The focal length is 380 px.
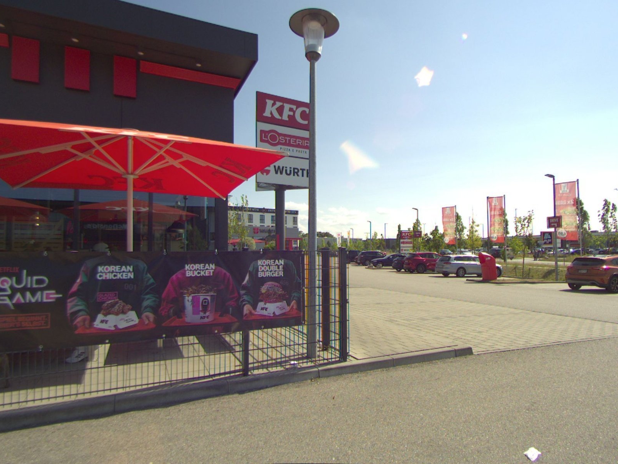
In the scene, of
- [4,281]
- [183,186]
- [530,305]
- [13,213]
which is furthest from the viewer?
[13,213]

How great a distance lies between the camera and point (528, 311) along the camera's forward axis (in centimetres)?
877

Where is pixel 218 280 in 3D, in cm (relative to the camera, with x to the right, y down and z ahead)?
(-91, 47, 382)

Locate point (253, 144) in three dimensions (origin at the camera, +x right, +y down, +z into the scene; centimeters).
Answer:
(-74, -112, 509)

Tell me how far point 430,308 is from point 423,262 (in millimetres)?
21774

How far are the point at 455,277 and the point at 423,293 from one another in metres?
9.98

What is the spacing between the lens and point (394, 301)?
10327mm

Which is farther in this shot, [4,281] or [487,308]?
[487,308]

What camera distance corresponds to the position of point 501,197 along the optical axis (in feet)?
111

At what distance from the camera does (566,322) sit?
7.45 m

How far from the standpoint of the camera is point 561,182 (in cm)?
2725

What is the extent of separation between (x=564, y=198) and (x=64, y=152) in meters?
30.4

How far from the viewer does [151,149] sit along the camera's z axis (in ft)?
19.5

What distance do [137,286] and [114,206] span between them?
916 cm

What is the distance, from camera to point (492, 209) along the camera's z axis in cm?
3457

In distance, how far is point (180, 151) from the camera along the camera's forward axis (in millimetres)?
6514

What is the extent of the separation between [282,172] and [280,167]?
620 mm

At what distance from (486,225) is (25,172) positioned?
35.4m

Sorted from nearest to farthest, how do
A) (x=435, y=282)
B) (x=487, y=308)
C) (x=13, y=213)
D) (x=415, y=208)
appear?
(x=487, y=308) < (x=13, y=213) < (x=435, y=282) < (x=415, y=208)

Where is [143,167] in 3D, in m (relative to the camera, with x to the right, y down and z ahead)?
(-2.72, -1.01, 6.23)

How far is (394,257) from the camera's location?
32609mm

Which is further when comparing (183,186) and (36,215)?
(36,215)

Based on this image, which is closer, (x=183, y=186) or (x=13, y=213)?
(x=183, y=186)
